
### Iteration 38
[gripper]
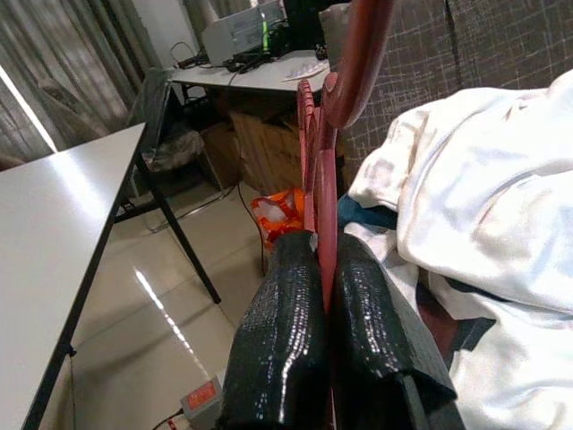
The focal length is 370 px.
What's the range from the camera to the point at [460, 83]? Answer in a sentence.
The distance from the camera to the point at [460, 83] is 54.9 centimeters.
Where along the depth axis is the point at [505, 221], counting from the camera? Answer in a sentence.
From the viewpoint of this photo, the point at [505, 221] is 22.9 centimeters away.
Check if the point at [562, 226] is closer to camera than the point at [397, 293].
nope
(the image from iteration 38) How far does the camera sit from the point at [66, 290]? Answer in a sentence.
The point at [66, 290] appears at a camera distance of 43.7 centimeters.
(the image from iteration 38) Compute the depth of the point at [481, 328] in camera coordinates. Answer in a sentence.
The z-distance from the camera to the point at [481, 328] is 21.1 centimeters.

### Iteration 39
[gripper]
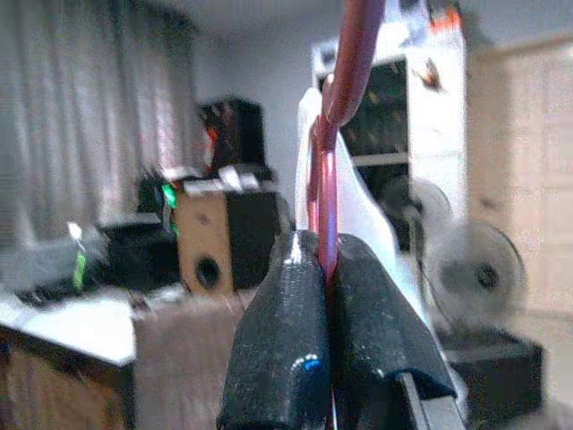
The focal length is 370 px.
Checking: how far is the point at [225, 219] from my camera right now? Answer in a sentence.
The point at [225, 219] sits 109.2 centimeters from the camera.
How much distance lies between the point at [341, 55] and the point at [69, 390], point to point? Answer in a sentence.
The segment joining the point at [341, 55] and the point at [69, 390] has a length of 128.6 centimeters.
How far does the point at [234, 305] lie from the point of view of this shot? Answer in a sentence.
The camera is separated from the point at [234, 305] by 63.2 centimeters.
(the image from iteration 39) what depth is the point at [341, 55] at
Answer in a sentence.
Seen from the camera, the point at [341, 55] lies at a depth of 6.8 centimeters.
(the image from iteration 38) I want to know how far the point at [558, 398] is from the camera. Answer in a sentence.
The point at [558, 398] sits 16.8 centimeters from the camera.
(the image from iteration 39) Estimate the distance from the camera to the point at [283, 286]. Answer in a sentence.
The point at [283, 286] has a depth from the camera of 6.8 centimeters.
